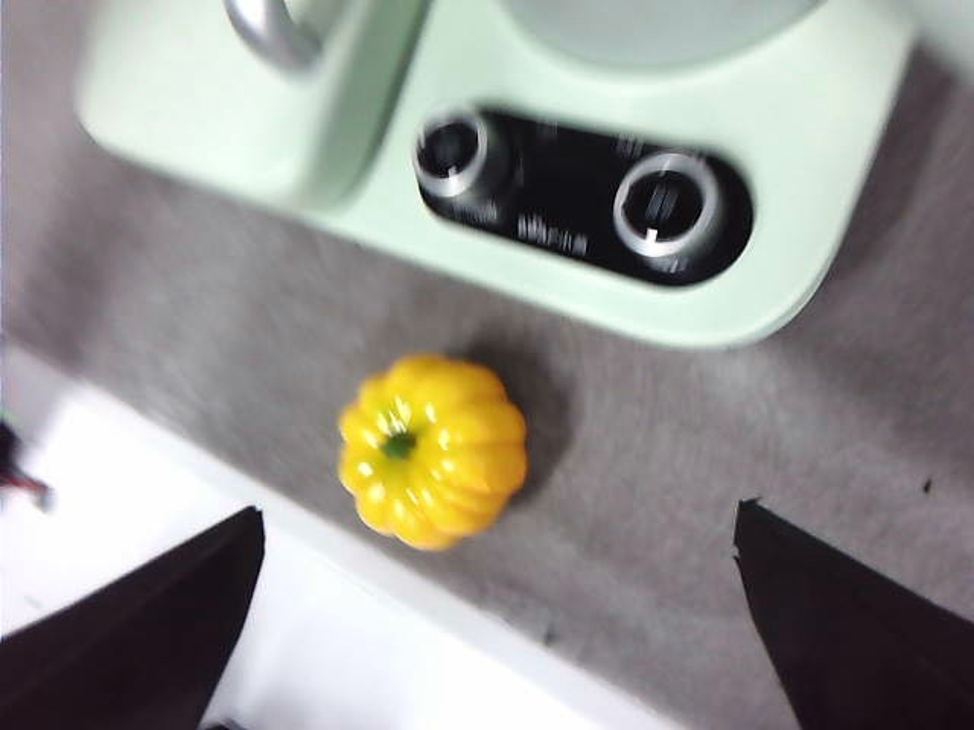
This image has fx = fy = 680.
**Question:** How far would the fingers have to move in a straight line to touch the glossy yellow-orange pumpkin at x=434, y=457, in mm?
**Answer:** 157 mm

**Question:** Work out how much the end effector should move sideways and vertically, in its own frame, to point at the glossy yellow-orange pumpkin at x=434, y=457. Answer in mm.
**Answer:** 27 mm left, 64 mm down

